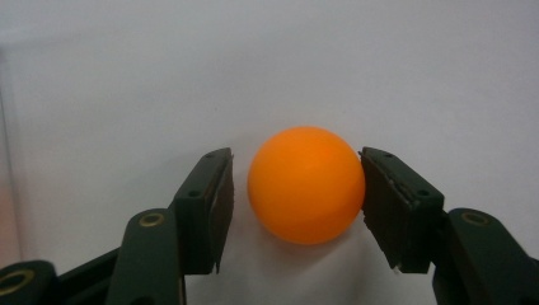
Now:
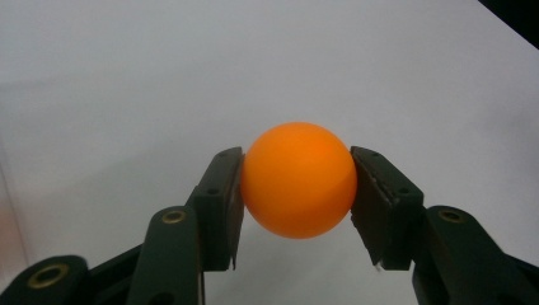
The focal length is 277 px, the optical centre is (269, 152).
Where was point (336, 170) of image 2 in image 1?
moved
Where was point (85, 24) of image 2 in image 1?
out of view
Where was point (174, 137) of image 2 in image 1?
[220, 105]
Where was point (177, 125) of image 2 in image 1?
[224, 88]
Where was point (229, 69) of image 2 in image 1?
[292, 16]
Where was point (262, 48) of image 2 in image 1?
out of view
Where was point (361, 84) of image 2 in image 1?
[483, 30]
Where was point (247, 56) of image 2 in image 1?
out of view
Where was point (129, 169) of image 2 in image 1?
[160, 146]
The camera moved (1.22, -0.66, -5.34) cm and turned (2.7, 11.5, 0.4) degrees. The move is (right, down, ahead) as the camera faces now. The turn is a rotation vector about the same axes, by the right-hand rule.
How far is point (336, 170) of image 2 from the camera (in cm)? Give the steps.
Same point in image 1: it moved, so can't triangulate
Estimated depth ≈ 8.0 cm
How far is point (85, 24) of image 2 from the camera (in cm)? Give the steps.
Same point in image 1: out of view, so can't triangulate
Estimated depth ≈ 20.5 cm
